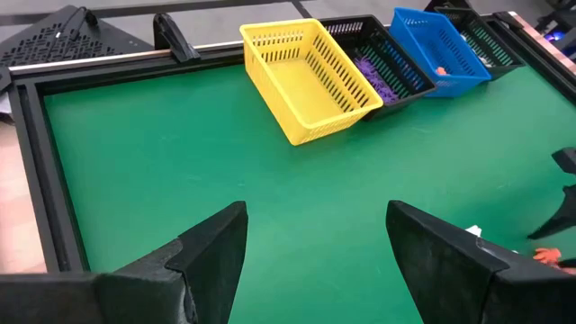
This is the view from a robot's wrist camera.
From where the picture was taken, the point at column 198, row 236 is about 8 cm away.
The 3D distance between the point at column 211, row 130 and the point at column 184, row 126 comes to 3 cm.
The yellow bin seen at column 306, row 76 sits 38 cm from the camera.
Between the point at column 36, row 228 and the point at column 342, row 142, the one lying at greater depth is the point at column 342, row 142.
The point at column 44, row 46 appears at a camera distance of 56 cm.
The point at column 184, row 126 has a depth from the camera of 30 cm.
